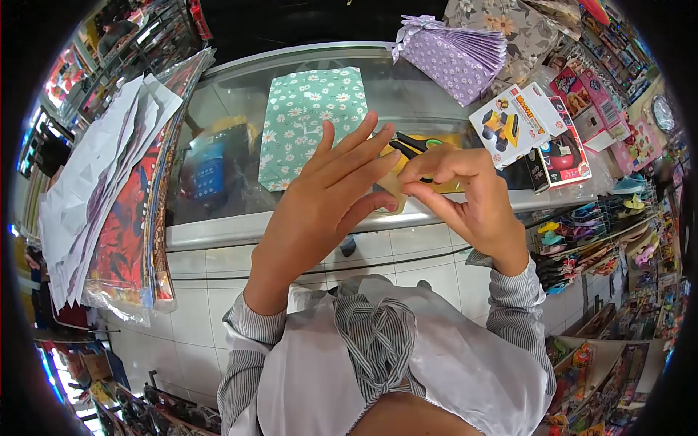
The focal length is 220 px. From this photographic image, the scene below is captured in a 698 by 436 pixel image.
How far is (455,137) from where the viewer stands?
471 millimetres

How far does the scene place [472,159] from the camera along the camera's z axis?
0.365ft

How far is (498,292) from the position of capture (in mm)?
262

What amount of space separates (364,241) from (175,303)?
1.131 metres

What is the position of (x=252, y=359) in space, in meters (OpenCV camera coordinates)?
(-0.129, 0.170, 0.224)

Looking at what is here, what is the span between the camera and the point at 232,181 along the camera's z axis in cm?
38.5

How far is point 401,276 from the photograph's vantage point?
126.9 cm

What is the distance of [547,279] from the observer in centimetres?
98.9

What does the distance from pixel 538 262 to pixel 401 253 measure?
0.946 m

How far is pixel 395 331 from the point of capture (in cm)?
21.2

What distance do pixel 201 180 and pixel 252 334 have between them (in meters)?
0.333

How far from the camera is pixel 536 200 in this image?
28.0 cm

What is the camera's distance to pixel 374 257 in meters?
1.305

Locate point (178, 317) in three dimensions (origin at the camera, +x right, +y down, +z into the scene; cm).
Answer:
(-122.8, 64.7, 110.3)

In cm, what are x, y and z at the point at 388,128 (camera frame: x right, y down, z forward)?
(2.7, -7.8, 16.6)

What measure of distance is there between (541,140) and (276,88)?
0.395m
